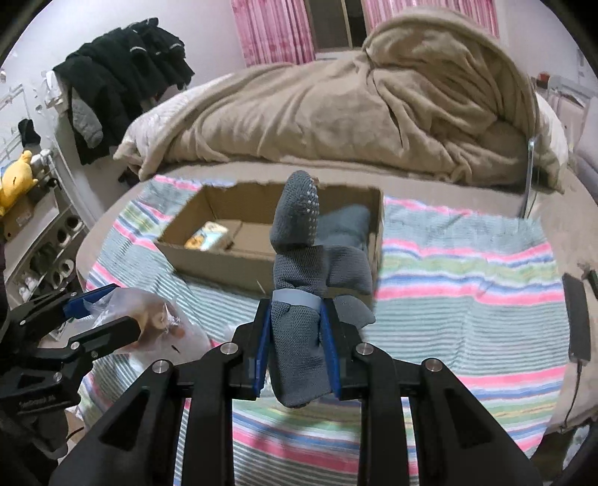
Q1. How far is the spot at pixel column 318, row 103 from me, looking through this camera?
A1. From the viewpoint of this photo, the spot at pixel column 318, row 103 is 43.1 cm away.

Q2. Find the depth of the spot at pixel column 492, row 258.
A2. From the viewpoint of this photo, the spot at pixel column 492, row 258 is 22.1 cm away.

Q3. Is the spot at pixel column 253, row 148 located more distant from the camera compared to the spot at pixel column 437, row 341?
A3. yes

Q4. I'd like to know which is nearer the camera: the spot at pixel column 136, row 98 or the spot at pixel column 461, row 270.
A4. Between the spot at pixel column 461, row 270 and the spot at pixel column 136, row 98, the nearer to the camera turns out to be the spot at pixel column 461, row 270.

Q5. need distance the spot at pixel column 318, row 103 to the spot at pixel column 492, row 258
A5. Between the spot at pixel column 318, row 103 and the spot at pixel column 492, row 258, the distance is 44.0 cm.

Q6. What's the z-distance of the spot at pixel column 310, row 168 from the camera?
A6. The spot at pixel column 310, row 168 has a depth from the camera of 49.2 cm.

Q7. Give the 3D distance separating the spot at pixel column 437, row 341 and the spot at pixel column 253, row 148.
A7. The distance separating the spot at pixel column 437, row 341 and the spot at pixel column 253, row 148 is roughly 54.6 cm.

